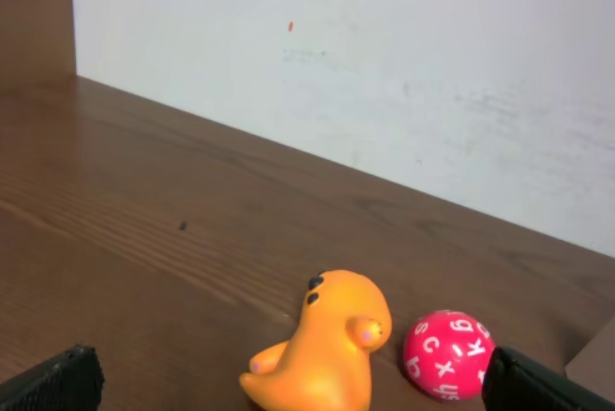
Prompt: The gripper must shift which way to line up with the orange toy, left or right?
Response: Right

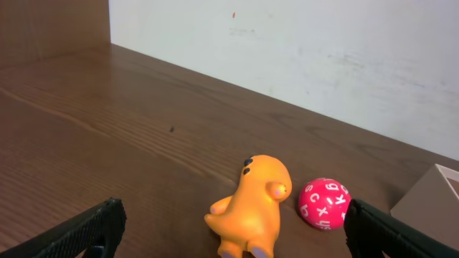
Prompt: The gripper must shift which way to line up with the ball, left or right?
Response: Right

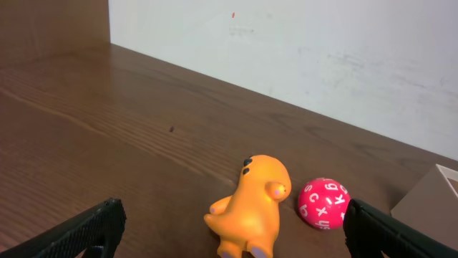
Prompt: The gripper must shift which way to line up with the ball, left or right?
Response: Right

